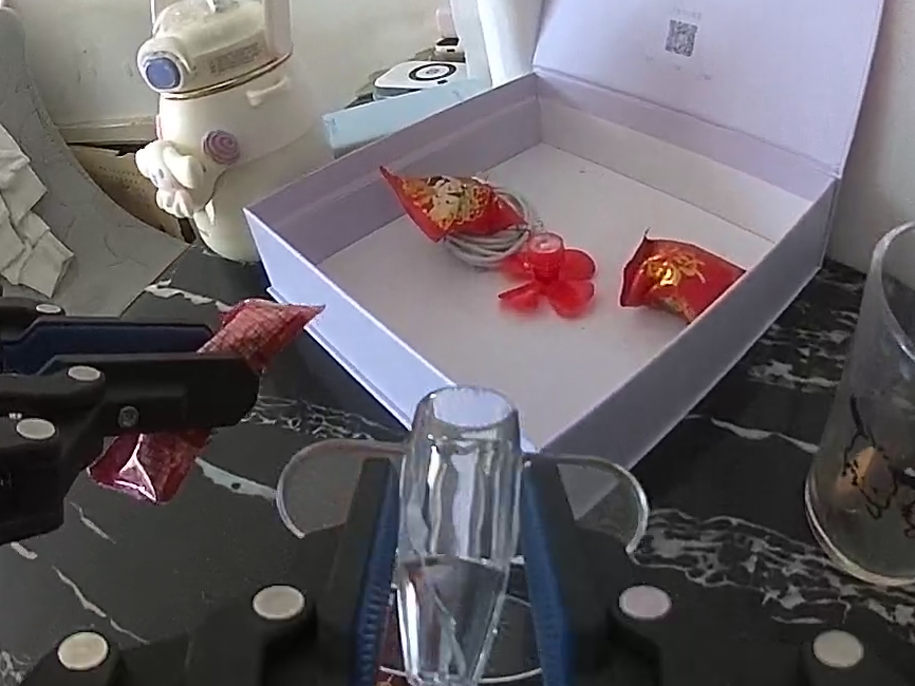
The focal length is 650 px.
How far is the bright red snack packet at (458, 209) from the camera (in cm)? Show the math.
Real size: about 6.7 cm
Edge pixels: (400, 203), (522, 217)
Size in the image = sqrt((522 - 400)^2 + (217 - 203)^2) = 123 px
Distance from the camera = focal length * real size / size in the image = 650 * 6.7 / 123 = 35.4 cm
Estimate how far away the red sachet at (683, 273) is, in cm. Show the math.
Real size: about 3.3 cm
Edge pixels: (674, 313), (690, 244)
Size in the image = sqrt((690 - 674)^2 + (313 - 244)^2) = 71 px
Distance from the camera = focal length * real size / size in the image = 650 * 3.3 / 71 = 30.2 cm
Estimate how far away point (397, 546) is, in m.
0.108
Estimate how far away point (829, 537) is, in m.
0.196
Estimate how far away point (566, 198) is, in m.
0.392
